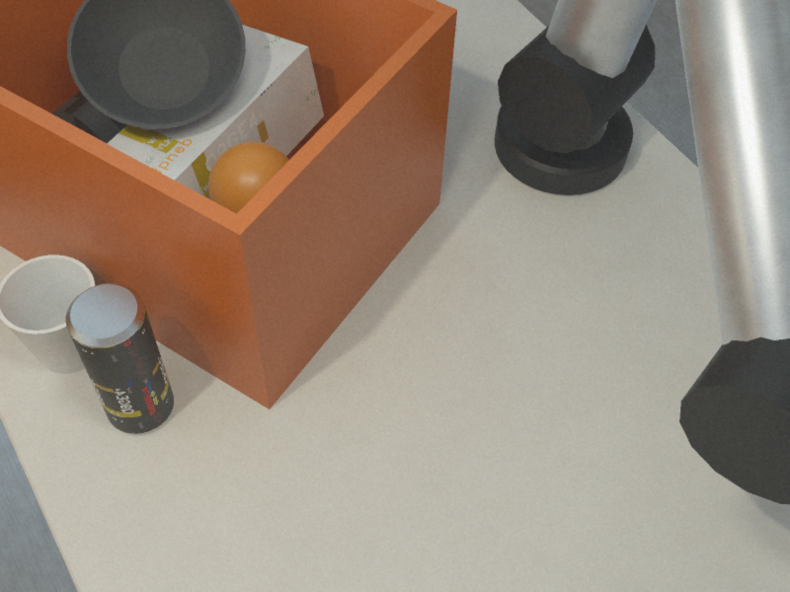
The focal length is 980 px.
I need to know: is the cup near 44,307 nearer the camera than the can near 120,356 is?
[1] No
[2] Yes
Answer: [1] No
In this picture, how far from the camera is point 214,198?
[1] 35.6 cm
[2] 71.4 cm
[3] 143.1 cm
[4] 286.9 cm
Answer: [2] 71.4 cm
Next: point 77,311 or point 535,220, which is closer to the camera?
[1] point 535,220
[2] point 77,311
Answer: [2] point 77,311
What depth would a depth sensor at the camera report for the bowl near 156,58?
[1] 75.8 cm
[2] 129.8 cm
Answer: [1] 75.8 cm
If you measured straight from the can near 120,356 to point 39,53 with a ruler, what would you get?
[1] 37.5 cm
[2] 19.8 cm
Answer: [1] 37.5 cm
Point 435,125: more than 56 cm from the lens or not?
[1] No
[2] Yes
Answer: [2] Yes
